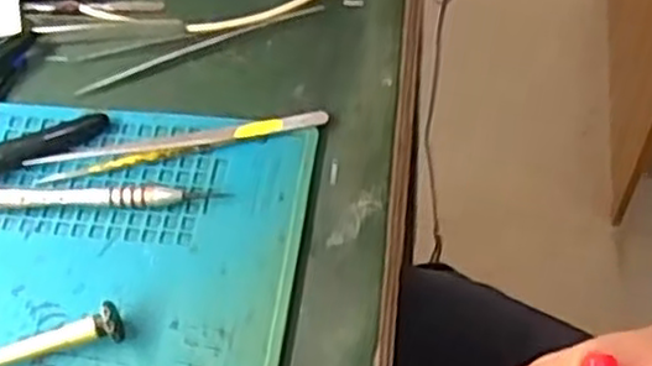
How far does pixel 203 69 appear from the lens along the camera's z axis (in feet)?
1.409

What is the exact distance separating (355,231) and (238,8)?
150 millimetres

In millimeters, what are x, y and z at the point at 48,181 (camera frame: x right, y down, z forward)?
(-126, 0, 397)

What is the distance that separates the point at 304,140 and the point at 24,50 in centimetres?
15.6

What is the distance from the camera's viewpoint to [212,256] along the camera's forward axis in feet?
1.214

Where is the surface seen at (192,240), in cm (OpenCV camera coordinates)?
(-5.8, 2.5, 37.5)

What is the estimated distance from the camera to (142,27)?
1.458ft

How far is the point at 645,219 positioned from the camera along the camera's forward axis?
4.078 ft

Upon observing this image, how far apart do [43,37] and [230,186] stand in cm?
13.6

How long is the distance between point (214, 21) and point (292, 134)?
0.285 feet

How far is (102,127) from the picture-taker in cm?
41.0

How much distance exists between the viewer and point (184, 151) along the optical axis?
1.308ft

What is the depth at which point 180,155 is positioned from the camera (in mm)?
400

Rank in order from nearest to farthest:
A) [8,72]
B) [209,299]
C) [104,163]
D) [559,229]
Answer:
1. [209,299]
2. [104,163]
3. [8,72]
4. [559,229]

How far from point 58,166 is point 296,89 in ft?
0.383

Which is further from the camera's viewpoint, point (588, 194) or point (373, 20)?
point (588, 194)

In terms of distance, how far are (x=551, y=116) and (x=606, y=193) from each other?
0.511 ft

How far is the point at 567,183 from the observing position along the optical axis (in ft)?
4.225

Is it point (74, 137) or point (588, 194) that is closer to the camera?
point (74, 137)

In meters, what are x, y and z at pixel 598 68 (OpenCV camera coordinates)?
(0.431, -0.181, 1.341)

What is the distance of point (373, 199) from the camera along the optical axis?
1.240 ft

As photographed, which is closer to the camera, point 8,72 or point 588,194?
point 8,72

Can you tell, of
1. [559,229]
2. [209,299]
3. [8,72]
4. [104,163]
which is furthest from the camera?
[559,229]
